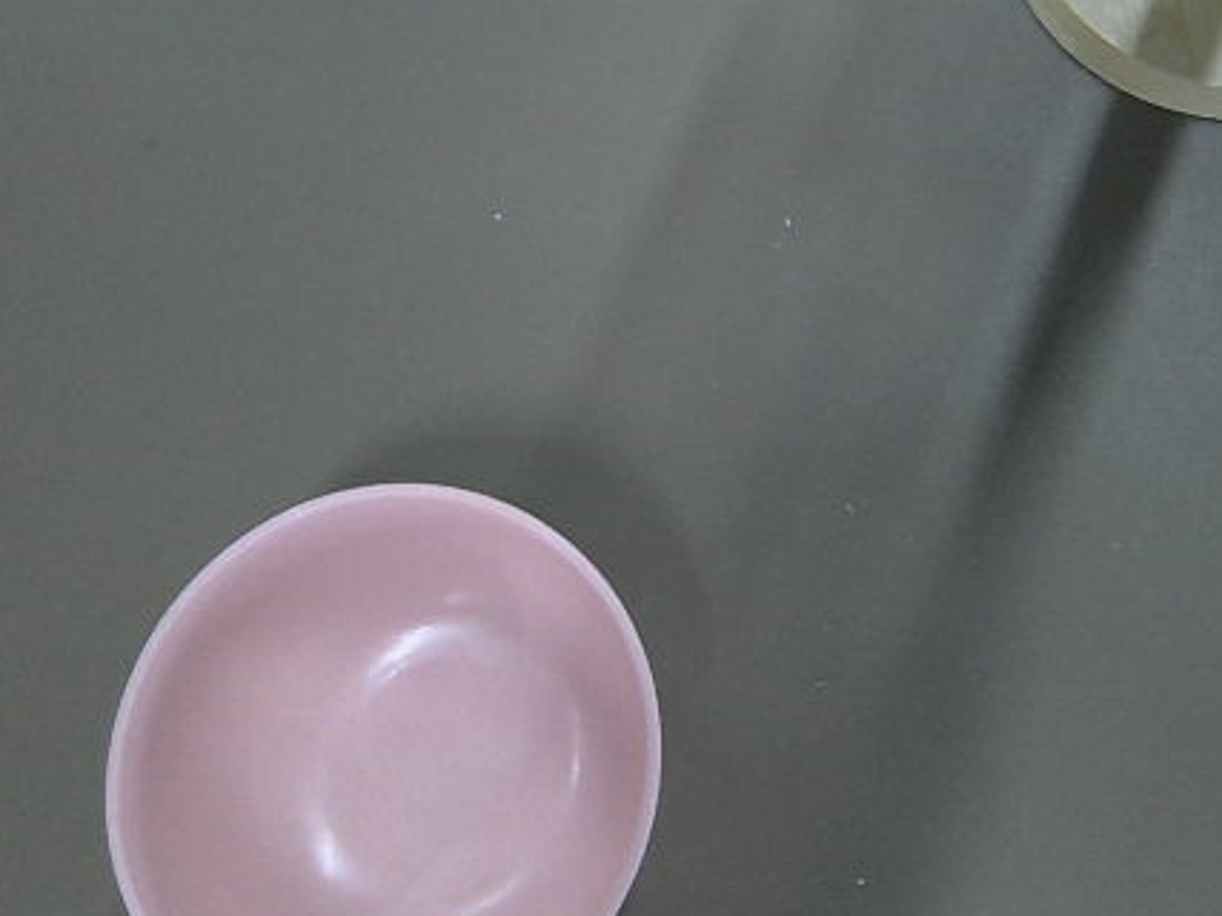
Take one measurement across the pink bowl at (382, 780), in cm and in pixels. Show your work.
True size: about 13.3 cm
Opposite edges: (107, 775), (656, 775)
Size in the image = 656 - 107 = 549 px
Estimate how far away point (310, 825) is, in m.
0.362
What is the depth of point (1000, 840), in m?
0.363
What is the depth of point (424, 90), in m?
0.429
